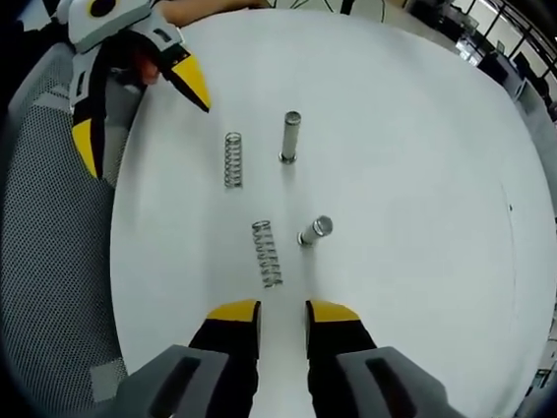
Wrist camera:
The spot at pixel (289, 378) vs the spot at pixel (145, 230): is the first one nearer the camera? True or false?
true
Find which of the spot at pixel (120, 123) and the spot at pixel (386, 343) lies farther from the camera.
the spot at pixel (120, 123)
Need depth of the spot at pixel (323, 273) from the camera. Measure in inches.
roughly 6 inches
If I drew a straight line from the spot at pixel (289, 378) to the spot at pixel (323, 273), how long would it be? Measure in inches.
roughly 4 inches
